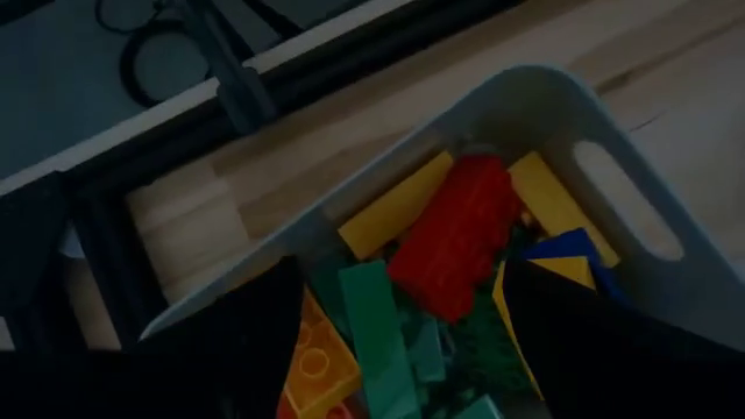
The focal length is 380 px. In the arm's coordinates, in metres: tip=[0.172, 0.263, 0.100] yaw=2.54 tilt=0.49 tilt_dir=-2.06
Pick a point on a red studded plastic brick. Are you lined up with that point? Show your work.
Red studded plastic brick: pixel (444, 257)
Going straight down, the gripper lands at: (408, 275)
Offset right in the image ≈ 0.014 m
Offset up in the image ≈ 0.006 m
Image right, in the arm's axes = (cos(yaw), sin(yaw)) = (cos(2.54), sin(2.54)) = (-0.824, 0.566)
Image up, in the arm's axes = (-sin(yaw), cos(yaw)) = (-0.566, -0.824)
Move = offset right × image right + offset up × image up = 0.014 × (-0.824, 0.566) + 0.006 × (-0.566, -0.824) = (-0.015, 0.003) m
New position = tip + move = (0.172, 0.263) + (-0.015, 0.003) = (0.157, 0.266) m
Length of the move = √((-0.015)² + 0.003²) = 0.015 m
Lined up (within 0.02 m)? 0.015 < 0.02, so yes
